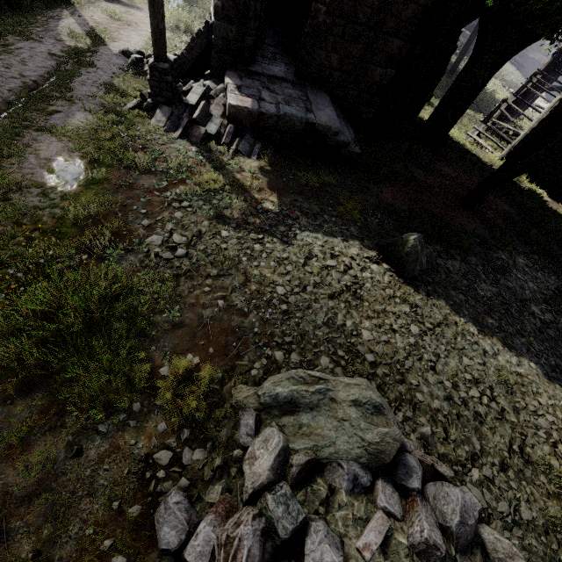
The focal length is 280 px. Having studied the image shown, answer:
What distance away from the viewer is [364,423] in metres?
3.44

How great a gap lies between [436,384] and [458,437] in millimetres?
872

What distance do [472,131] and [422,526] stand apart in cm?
1941

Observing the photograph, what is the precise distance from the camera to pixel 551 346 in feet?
22.9

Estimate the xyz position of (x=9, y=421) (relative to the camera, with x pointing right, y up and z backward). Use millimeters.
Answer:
(-3079, -1597, -3184)

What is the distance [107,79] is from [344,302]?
9.42m

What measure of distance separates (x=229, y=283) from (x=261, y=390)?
211 centimetres

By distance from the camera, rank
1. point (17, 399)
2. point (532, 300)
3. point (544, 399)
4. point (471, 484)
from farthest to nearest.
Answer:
1. point (532, 300)
2. point (544, 399)
3. point (471, 484)
4. point (17, 399)

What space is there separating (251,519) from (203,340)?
2.33 metres

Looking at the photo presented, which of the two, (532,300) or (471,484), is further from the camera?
(532,300)

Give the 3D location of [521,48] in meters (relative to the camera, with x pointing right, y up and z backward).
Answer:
(8.96, 8.67, -10.48)

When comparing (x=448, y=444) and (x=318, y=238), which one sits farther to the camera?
(x=318, y=238)

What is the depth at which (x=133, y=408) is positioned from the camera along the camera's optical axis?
11.7ft

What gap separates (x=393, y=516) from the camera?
3207mm

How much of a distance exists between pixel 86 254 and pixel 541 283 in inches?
473

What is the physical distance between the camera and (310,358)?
4656 mm

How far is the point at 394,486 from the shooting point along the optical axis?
3510 mm

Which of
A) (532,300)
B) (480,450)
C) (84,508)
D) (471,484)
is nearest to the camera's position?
(84,508)

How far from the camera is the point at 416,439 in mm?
4391

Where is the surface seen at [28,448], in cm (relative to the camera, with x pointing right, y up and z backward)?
(-279, -185, -311)

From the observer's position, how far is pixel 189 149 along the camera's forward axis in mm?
7512

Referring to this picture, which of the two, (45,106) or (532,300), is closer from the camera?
(45,106)

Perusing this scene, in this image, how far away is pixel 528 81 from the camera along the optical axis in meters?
15.1
